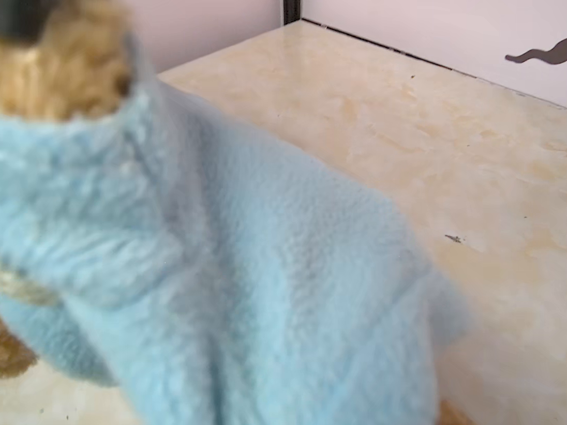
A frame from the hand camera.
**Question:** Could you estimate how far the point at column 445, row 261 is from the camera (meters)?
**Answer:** around 0.328 m

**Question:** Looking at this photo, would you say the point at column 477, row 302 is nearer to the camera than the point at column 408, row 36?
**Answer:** yes

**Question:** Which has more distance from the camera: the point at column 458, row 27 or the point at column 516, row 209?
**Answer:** the point at column 458, row 27

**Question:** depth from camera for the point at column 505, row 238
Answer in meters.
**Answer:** around 0.344 m

